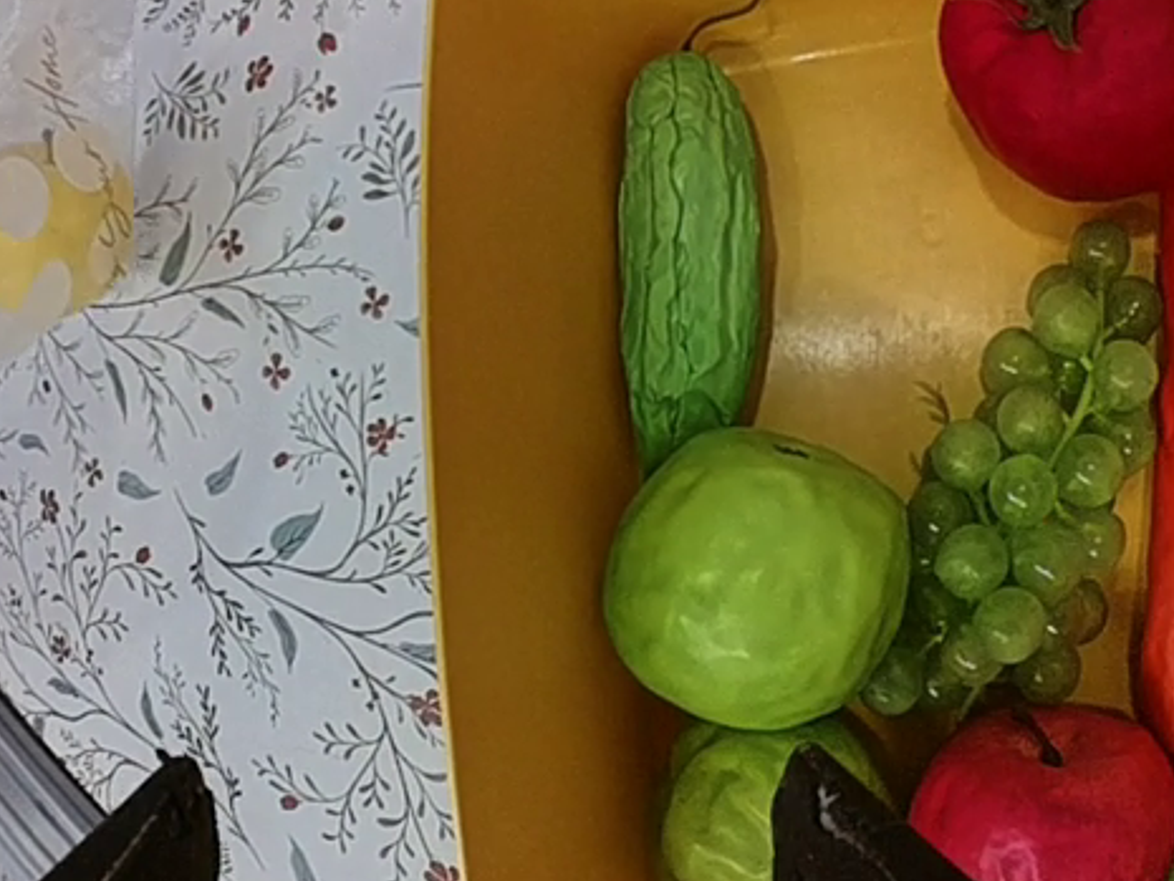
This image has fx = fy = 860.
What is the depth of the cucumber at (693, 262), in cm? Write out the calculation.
True size ≈ 4.1 cm
Endpoints: (619, 262), (763, 262)
Apparent size = 763 − 619 = 144 px
Depth = focal length × true size ÷ apparent size = 860 × 4.1 ÷ 144 = 24.5 cm
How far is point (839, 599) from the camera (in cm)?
17.3
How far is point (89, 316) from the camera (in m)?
0.408
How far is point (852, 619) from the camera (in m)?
0.174
